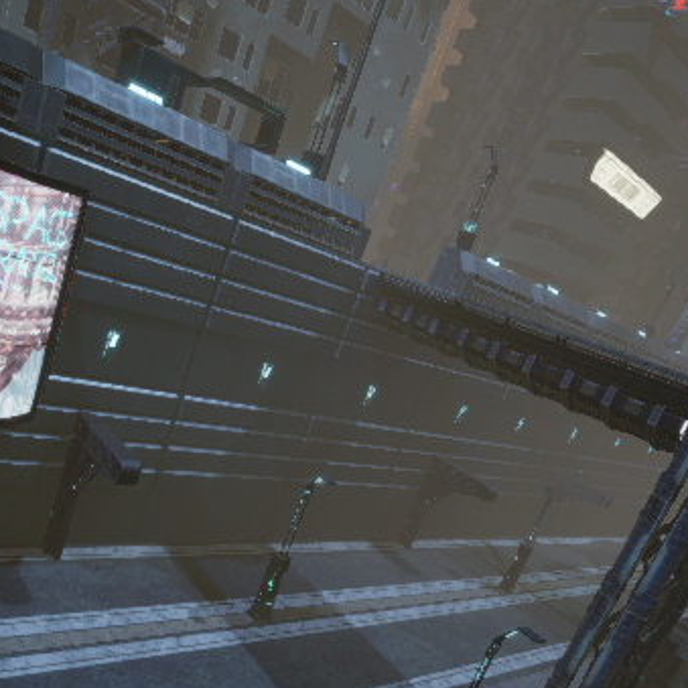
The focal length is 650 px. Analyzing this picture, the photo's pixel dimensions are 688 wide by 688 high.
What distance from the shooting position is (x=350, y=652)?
67.8 ft

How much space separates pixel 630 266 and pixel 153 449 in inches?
2418

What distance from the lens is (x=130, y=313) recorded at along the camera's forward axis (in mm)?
19782

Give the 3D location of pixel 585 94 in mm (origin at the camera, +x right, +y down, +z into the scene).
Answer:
(17159, -17409, 52329)

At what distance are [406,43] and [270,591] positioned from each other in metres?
33.0

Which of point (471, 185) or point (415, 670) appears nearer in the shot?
point (415, 670)

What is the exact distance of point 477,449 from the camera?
34140 millimetres

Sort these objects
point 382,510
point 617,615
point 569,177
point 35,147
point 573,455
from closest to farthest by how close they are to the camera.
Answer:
point 35,147, point 617,615, point 382,510, point 573,455, point 569,177

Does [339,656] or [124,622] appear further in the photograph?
[339,656]

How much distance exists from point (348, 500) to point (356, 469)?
68.1 inches

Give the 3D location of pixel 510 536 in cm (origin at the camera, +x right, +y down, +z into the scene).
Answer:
(1033, 1226, 4024)

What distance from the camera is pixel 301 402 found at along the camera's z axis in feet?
83.3

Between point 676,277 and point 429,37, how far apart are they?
38.5 meters

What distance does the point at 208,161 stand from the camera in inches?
801

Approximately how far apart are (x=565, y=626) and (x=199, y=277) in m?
23.2

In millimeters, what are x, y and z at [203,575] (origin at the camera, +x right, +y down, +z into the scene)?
(-5054, 8353, 21997)

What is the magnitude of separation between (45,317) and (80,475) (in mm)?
4852

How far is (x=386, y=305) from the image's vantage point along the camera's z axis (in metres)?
25.2

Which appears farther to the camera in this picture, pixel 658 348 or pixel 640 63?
pixel 640 63

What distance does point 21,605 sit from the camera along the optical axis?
16691mm

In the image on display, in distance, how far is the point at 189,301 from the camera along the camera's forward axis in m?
20.8

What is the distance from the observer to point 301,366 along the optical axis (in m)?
24.8

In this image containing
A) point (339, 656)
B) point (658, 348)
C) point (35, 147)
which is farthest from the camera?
point (658, 348)
